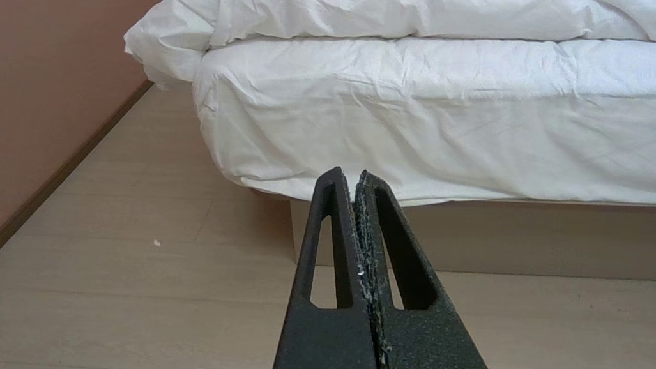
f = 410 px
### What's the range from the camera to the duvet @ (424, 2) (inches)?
Depth: 30 in.

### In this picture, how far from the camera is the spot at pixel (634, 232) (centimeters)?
About 96 cm.

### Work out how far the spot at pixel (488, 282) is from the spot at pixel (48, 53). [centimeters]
It comes to 152 cm.

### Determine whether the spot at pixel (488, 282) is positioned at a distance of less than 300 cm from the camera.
yes

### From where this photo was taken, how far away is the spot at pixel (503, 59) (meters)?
It's about 0.75 m away.

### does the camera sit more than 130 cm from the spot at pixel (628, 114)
no

